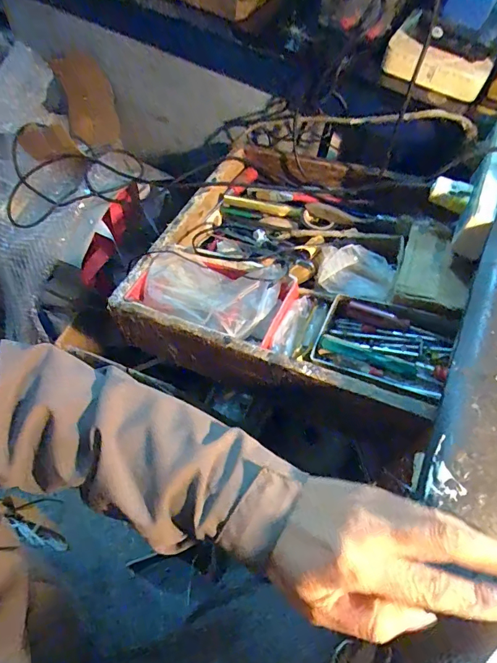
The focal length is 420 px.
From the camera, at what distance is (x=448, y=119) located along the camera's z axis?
551 millimetres

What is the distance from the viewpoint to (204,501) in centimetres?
26.7

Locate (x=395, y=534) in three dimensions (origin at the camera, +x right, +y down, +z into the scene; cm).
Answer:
(7.9, 11.0, 22.6)

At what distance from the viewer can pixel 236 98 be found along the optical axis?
2.357ft

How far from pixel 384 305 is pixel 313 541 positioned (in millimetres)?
352

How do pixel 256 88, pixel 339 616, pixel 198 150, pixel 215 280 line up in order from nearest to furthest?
pixel 339 616 → pixel 215 280 → pixel 256 88 → pixel 198 150

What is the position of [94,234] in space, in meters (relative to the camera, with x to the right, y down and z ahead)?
(-0.276, -0.174, 0.750)

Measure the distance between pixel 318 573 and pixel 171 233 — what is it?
518 millimetres

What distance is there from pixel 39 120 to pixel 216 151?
0.346 meters

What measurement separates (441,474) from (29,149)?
0.886m

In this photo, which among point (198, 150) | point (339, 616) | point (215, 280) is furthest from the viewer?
point (198, 150)

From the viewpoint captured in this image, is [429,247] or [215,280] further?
[215,280]

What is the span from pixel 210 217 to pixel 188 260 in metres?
0.133

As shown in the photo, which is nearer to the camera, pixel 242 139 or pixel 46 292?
pixel 242 139

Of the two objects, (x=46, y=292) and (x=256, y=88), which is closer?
(x=256, y=88)

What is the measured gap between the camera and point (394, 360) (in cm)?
48.2

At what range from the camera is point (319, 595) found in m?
0.234

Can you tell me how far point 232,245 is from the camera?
667mm

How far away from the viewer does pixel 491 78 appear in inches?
22.00

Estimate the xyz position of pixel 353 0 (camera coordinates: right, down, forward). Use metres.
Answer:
(0.155, -0.489, 0.617)

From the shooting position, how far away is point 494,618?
0.205 metres

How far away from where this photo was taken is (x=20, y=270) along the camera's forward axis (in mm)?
828

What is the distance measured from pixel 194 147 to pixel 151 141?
84 mm
